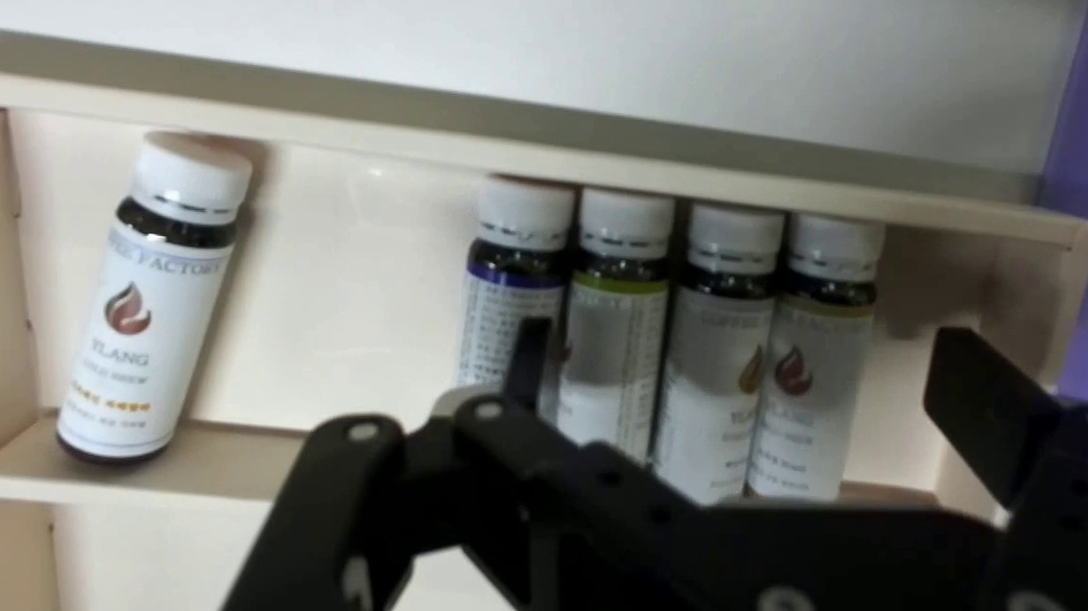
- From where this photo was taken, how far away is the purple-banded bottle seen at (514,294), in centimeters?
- Approximately 16.3 cm.
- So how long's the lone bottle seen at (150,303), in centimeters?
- Approximately 7.9 cm.
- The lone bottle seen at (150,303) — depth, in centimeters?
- Approximately 16.1 cm.
